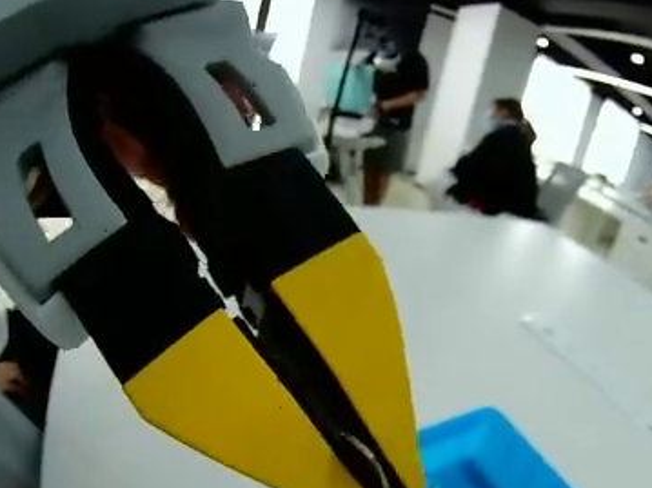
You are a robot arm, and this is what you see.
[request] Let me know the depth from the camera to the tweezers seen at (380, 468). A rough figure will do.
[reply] Around 6 centimeters.
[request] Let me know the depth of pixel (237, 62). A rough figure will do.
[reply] Around 8 centimeters.
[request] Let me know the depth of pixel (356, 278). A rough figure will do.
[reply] Around 7 centimeters.
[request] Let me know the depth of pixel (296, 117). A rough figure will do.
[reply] Around 8 centimeters.
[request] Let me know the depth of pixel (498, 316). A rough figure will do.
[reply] Around 49 centimeters.
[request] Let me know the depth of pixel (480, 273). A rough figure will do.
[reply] Around 62 centimeters.
